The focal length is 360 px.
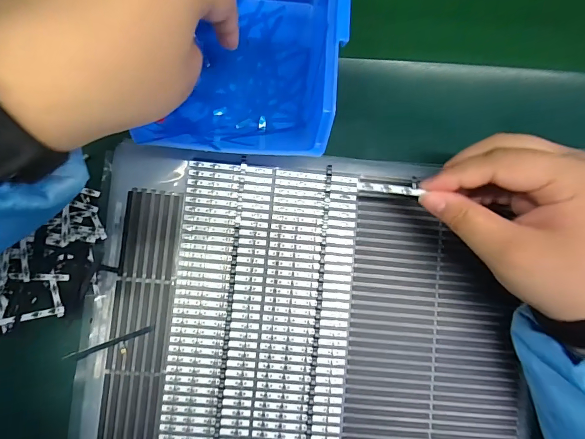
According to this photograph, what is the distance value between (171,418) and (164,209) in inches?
5.62

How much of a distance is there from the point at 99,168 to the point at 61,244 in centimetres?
6.0

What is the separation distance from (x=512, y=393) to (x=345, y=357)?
12.5 cm

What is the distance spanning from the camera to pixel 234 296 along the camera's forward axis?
0.815 ft

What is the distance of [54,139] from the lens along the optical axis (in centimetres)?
13.8

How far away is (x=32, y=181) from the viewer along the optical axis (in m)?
0.15

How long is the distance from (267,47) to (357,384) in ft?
0.84

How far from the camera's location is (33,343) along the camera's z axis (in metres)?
0.23

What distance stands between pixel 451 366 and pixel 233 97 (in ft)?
0.82

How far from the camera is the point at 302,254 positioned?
259mm

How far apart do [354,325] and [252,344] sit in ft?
0.24

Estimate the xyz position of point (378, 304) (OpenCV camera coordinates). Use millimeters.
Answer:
(61, 62, 262)

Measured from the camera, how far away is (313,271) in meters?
0.26

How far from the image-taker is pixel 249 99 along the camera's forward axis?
0.889 feet

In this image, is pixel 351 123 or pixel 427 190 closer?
pixel 427 190

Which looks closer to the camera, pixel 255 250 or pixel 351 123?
pixel 255 250

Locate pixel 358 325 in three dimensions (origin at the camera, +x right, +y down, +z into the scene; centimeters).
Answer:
(4.6, 7.6, 25.7)

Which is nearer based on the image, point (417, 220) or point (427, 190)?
point (427, 190)

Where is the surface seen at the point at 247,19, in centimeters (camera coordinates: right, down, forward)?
(-3.4, -15.0, 27.7)

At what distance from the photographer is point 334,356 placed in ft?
0.82

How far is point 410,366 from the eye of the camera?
25.9 centimetres
